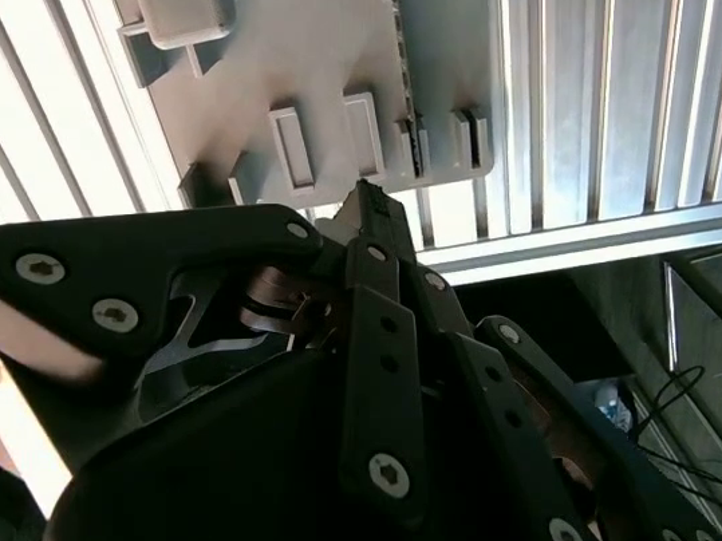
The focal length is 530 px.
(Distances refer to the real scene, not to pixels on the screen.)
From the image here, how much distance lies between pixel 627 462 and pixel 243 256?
8.1 centimetres

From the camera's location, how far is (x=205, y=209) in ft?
0.348

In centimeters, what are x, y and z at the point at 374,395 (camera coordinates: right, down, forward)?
(0.2, 1.8, 7.9)

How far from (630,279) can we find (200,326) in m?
1.430

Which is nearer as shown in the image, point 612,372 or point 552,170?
point 552,170

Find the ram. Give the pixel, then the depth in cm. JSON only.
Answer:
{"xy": [403, 63], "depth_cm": 31.1}

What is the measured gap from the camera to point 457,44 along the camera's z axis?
0.313 meters

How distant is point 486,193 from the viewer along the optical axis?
1.226 ft

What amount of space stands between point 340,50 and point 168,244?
25.4 cm

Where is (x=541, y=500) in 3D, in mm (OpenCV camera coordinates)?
(25, 32, 75)

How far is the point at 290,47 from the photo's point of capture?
0.309 metres

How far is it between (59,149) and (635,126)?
1.258 ft

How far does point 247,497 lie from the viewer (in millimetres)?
64

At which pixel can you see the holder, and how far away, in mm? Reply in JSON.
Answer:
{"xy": [299, 44], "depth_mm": 309}

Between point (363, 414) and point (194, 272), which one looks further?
point (194, 272)

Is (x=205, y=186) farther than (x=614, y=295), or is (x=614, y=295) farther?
(x=614, y=295)

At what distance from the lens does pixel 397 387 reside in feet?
0.274

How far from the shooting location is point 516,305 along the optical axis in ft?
4.231

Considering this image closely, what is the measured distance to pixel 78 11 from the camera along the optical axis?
299mm
